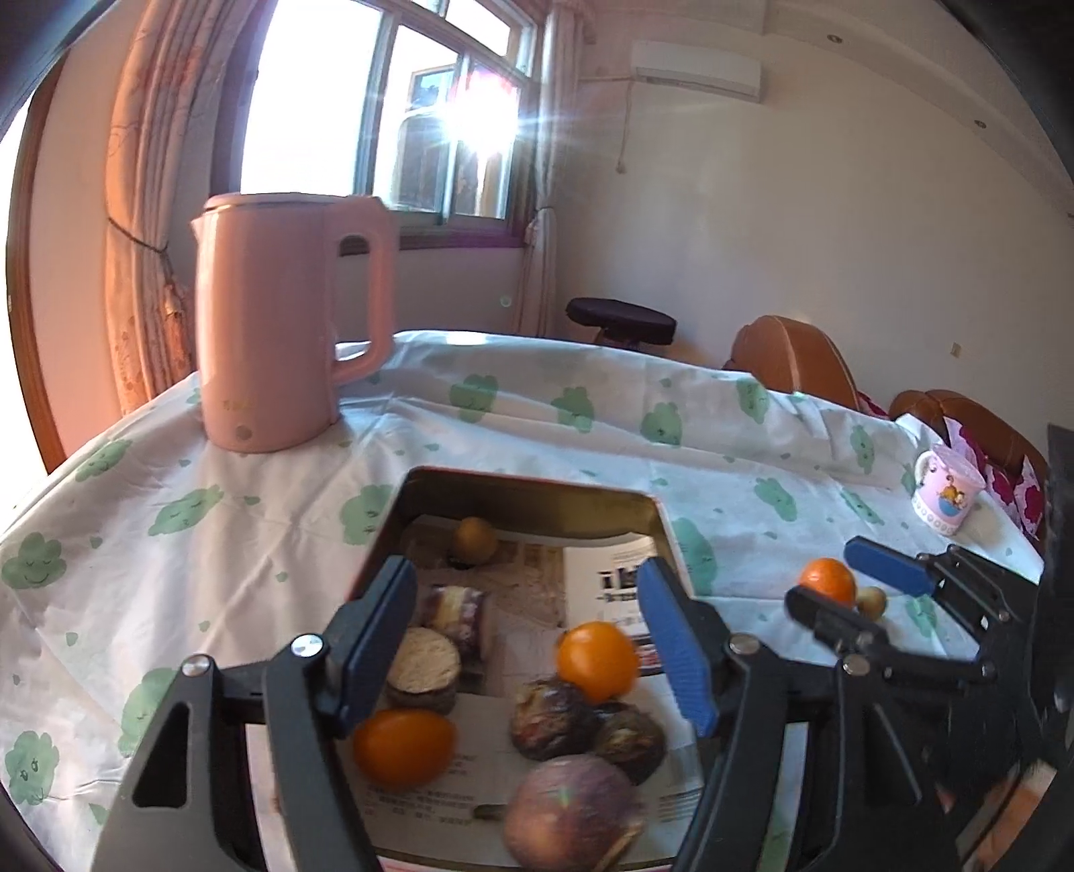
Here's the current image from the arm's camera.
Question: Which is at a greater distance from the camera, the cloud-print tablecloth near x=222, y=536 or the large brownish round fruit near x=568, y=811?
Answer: The cloud-print tablecloth

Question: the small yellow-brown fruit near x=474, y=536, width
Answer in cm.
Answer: 2.6 centimeters

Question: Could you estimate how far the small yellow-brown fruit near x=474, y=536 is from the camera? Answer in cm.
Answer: 22.1 centimeters

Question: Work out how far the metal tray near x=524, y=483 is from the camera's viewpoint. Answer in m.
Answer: 0.236 meters

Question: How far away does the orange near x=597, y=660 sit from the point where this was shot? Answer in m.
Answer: 0.153 meters

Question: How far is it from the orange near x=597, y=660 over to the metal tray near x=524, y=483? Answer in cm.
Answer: 11.2 centimeters

